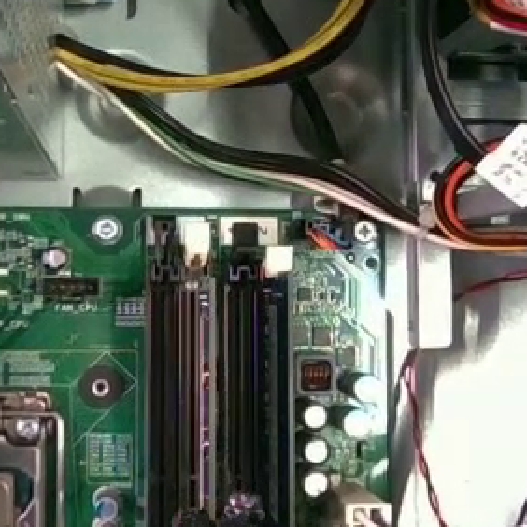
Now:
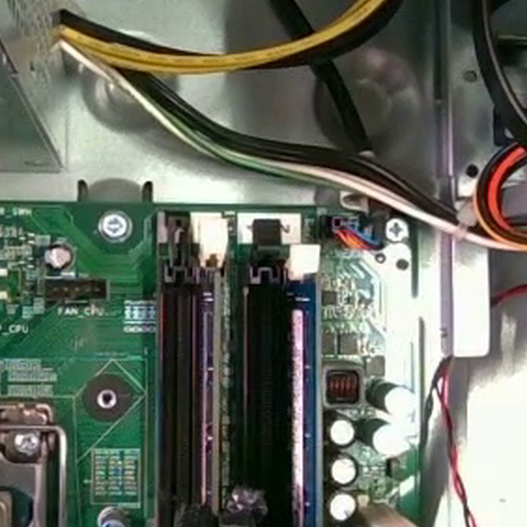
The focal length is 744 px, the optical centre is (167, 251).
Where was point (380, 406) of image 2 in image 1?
[350, 393]
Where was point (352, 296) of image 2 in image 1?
[324, 292]
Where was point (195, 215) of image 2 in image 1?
[180, 219]
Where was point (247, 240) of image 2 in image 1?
[228, 241]
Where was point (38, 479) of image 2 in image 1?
[38, 461]
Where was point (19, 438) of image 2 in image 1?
[20, 423]
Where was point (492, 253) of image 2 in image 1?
[454, 252]
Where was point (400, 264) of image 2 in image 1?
[370, 262]
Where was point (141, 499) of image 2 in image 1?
[132, 479]
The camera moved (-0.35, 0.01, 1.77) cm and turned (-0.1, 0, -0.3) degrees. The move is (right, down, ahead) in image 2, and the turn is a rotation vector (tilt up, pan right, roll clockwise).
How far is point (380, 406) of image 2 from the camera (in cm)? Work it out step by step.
Same point in image 1: (350, 393)
Lens distortion: small
With the camera's turn undone = (350, 393) rotated by (0.1, 0, 0.3) degrees = (349, 393)
Shift in x = 349 - 380 = -31 px
Pixels from centre = 349 - 167 = 182 px
Depth = (focal length · move right - pixels from centre · move ahead) / shift = (744 · (-0.35) - 182 · 1.77) / (-31) = (-260.4 - 322.14) / (-31) = -582.54 / (-31) = 18.8 cm
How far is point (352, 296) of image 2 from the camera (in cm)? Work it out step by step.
Same point in image 1: (324, 292)
Lens distortion: small
With the camera's turn undone = (324, 292) rotated by (0.1, 0, 0.3) degrees = (324, 292)
Shift in x = 324 - 352 = -28 px
Pixels from centre = 324 - 167 = 157 px
Depth = (focal length · move right - pixels from centre · move ahead) / shift = (744 · (-0.35) - 157 · 1.77) / (-28) = (-260.4 - 277.89) / (-28) = -538.29 / (-28) = 19.2 cm
